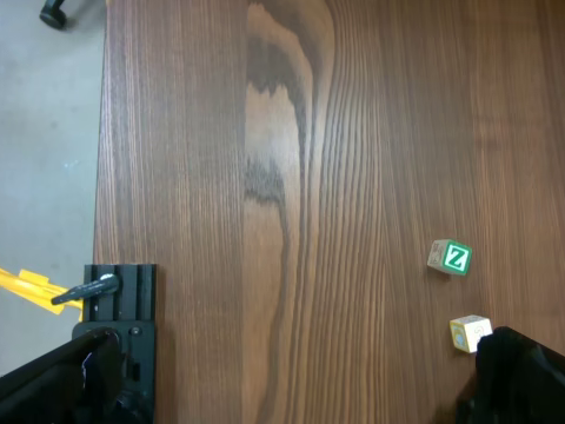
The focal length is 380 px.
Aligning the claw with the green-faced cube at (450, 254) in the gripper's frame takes 15.1 cm to the right and 14.3 cm down.
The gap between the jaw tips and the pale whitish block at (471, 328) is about 36.0 cm.
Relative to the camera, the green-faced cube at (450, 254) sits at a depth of 39.8 cm.
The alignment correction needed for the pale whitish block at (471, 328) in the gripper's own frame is 17.4 cm to the right and 21.1 cm down.
